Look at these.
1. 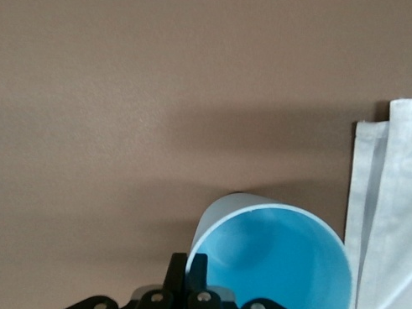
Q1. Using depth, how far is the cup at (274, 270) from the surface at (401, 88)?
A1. roughly 14.6 cm

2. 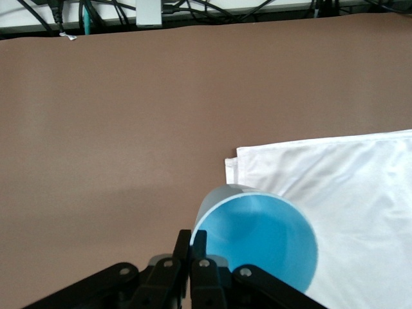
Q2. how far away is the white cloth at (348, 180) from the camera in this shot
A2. roughly 37.3 cm

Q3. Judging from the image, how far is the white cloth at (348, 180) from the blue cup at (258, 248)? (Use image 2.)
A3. roughly 24.1 cm

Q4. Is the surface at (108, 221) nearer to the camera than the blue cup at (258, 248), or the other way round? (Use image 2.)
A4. the blue cup at (258, 248)

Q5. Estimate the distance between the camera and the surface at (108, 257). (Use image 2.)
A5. roughly 37.1 cm

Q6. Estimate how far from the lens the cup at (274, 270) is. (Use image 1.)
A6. roughly 21.1 cm

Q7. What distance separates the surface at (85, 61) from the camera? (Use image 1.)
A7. roughly 22.0 cm

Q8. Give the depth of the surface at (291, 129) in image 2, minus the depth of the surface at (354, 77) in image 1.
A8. 16.3 cm

